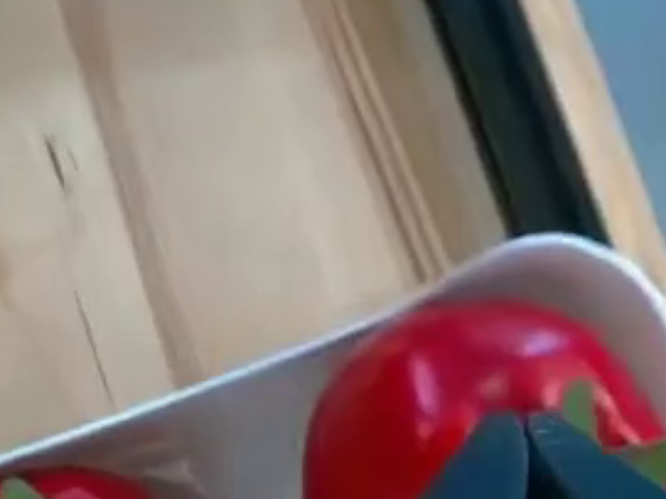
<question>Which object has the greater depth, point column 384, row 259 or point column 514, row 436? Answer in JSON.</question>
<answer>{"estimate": "point column 384, row 259"}</answer>
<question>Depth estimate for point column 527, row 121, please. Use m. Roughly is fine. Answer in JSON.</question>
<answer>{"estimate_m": 0.21}</answer>
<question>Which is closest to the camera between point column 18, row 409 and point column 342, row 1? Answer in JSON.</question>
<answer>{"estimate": "point column 18, row 409"}</answer>
